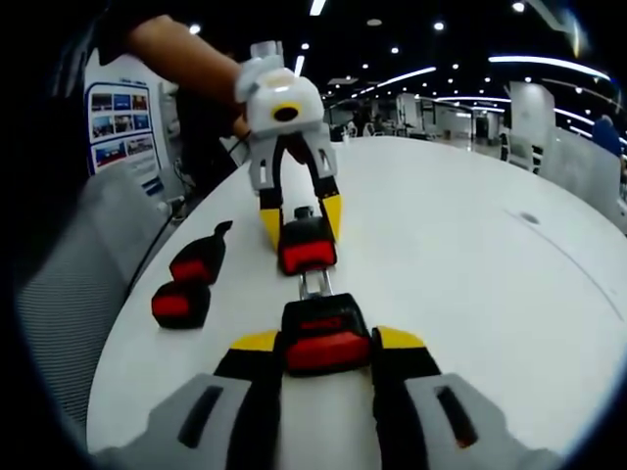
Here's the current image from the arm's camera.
Distance from the spot at [287, 131] to the spot at [443, 314] in centimeters? 21
Distance from the spot at [191, 239] to the spot at [407, 90] in centimeters? 657
Distance from the spot at [418, 296] to the spot at [167, 136] in centimeters? 267
How far away does the spot at [167, 136] sit from the point where this was shot in centimeters? 165
The spot at [191, 239] closer than 69 centimeters to the lens? Yes.
Check the photo: how much farther is the spot at [287, 131] than the spot at [443, 314] in centimeters? 6
